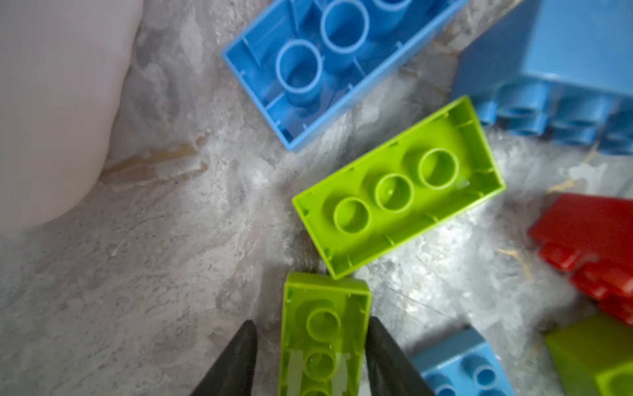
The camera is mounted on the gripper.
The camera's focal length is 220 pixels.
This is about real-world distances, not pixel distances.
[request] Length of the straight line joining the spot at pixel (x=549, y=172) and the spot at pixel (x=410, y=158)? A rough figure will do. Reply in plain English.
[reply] Going straight from the spot at pixel (x=549, y=172) to the spot at pixel (x=410, y=158) covers 56mm.
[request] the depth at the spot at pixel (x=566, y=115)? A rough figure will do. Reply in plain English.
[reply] The distance from the camera to the spot at pixel (x=566, y=115) is 61mm.
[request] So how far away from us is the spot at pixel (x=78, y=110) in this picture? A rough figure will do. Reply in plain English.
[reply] The camera sees the spot at pixel (x=78, y=110) at a depth of 69mm.
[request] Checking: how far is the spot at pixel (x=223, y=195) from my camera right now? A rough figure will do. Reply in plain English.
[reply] The camera is separated from the spot at pixel (x=223, y=195) by 92mm.
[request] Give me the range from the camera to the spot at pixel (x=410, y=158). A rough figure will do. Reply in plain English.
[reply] The spot at pixel (x=410, y=158) lies at roughly 78mm from the camera.
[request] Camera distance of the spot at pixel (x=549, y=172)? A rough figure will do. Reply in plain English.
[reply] The camera is separated from the spot at pixel (x=549, y=172) by 85mm.
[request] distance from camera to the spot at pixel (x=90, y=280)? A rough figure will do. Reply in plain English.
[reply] The distance between the camera and the spot at pixel (x=90, y=280) comes out to 100mm.
